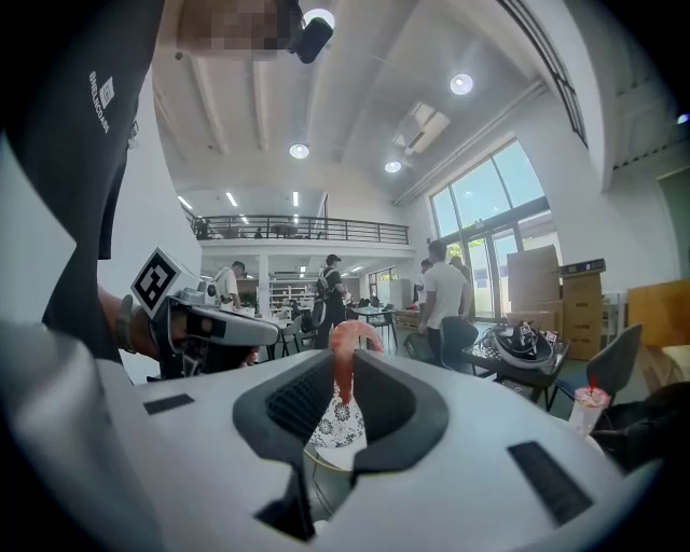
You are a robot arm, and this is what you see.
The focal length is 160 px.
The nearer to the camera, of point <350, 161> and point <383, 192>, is point <350, 161>.
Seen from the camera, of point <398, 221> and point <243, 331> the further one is point <398, 221>.
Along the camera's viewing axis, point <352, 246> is 5.4 m out.
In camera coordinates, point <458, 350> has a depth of 1.2 m.
